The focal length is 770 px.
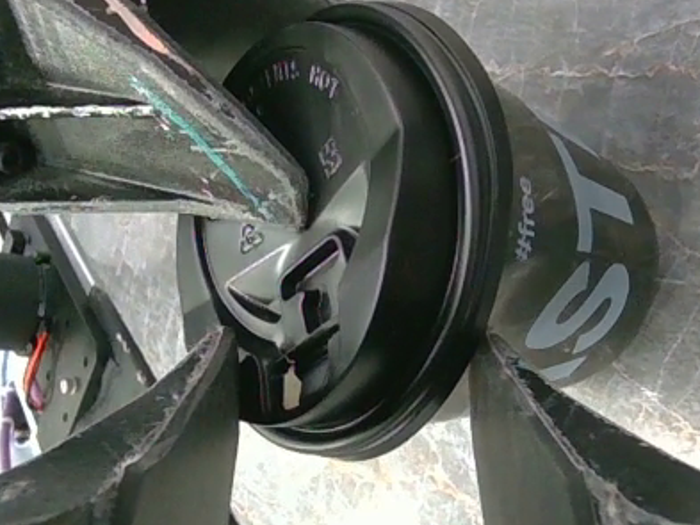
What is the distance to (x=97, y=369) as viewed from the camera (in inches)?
17.13

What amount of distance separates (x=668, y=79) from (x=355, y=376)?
13.0cm

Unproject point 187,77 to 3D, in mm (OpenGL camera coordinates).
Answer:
(-31, 35, -146)

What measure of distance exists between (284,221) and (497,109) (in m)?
0.05

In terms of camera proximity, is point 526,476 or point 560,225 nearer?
point 526,476

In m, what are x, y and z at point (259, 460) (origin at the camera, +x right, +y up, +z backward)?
(-0.038, -0.082, -0.322)

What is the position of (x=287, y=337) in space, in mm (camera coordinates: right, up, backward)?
(-12, -14, -144)

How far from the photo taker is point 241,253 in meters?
0.16

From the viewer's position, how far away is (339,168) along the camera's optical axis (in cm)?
14.4

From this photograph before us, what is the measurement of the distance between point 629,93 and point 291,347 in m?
0.13

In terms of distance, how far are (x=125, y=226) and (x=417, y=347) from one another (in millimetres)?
349

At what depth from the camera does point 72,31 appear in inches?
5.81

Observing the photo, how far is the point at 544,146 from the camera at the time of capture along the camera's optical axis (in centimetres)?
15.0

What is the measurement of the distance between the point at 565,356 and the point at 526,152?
0.06m

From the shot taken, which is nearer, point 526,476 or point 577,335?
point 526,476

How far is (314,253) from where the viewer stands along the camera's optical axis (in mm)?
146

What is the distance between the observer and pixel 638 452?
0.09 m

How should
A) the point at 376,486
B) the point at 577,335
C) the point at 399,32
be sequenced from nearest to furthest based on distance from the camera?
1. the point at 399,32
2. the point at 577,335
3. the point at 376,486

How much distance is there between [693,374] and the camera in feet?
0.61

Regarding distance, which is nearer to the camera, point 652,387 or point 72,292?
point 652,387

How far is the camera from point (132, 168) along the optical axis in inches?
6.59

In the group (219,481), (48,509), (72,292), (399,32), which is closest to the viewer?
(48,509)

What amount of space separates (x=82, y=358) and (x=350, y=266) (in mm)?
352
